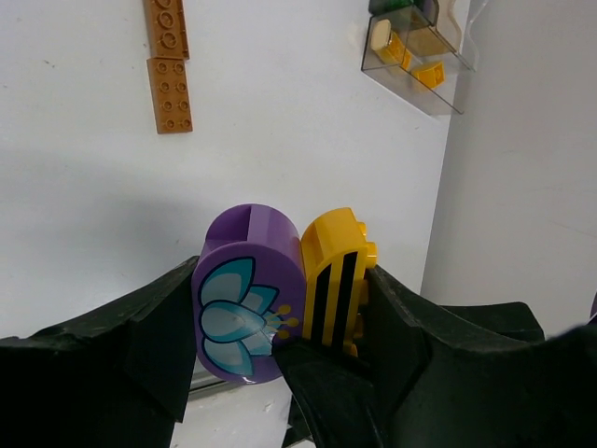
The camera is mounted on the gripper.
camera-to-round purple flower-printed lego at (244,294) distance: 12 cm
gripper lateral delta to the round purple flower-printed lego at (244,294): left: 1 cm
